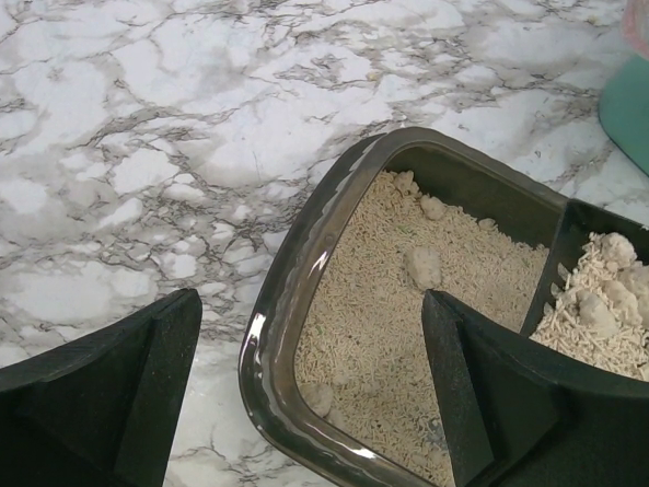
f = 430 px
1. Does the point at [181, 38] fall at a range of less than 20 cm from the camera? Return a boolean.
false
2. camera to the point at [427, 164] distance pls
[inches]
In camera coordinates, the point at [427, 164] has a depth of 13.1 in.
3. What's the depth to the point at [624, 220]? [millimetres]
Along the camera's viewing axis, the point at [624, 220] is 218 mm out.
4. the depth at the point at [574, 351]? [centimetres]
The camera is separated from the point at [574, 351] by 19.9 cm.
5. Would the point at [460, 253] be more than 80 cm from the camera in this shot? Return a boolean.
false
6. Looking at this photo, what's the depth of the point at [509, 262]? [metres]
The point at [509, 262] has a depth from the camera of 0.380 m.
